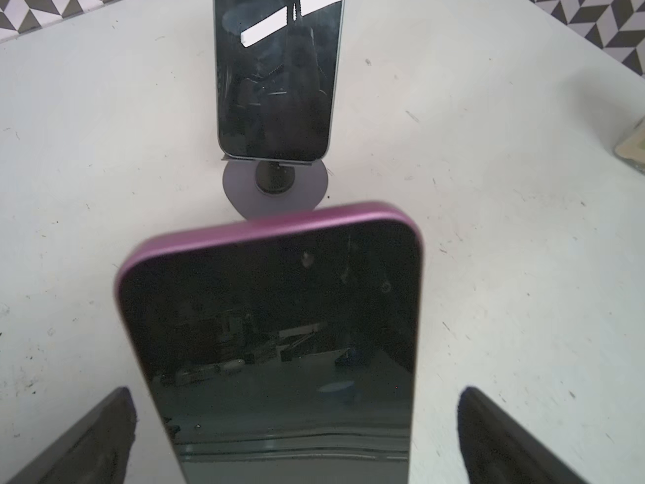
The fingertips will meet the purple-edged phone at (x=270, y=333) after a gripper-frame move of 0 inches to the left, 1 inch up and 0 inches forward.
